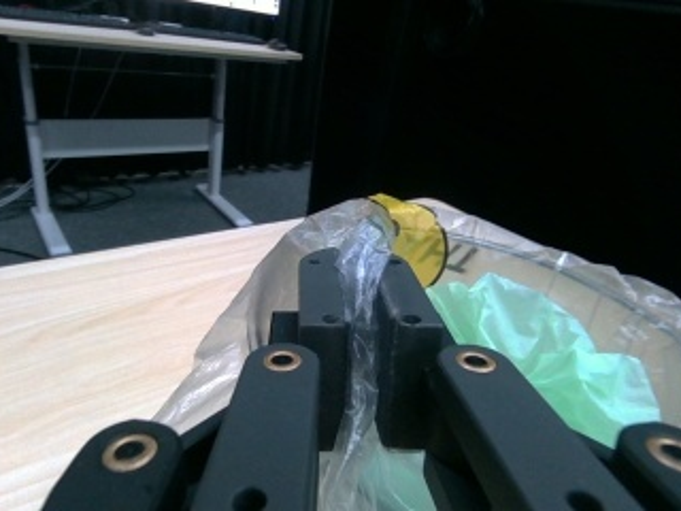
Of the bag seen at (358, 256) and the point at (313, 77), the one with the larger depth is the point at (313, 77).
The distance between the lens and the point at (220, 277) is eighteen inches.
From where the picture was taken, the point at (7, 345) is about thirteen inches away.
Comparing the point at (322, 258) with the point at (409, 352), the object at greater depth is the point at (322, 258).
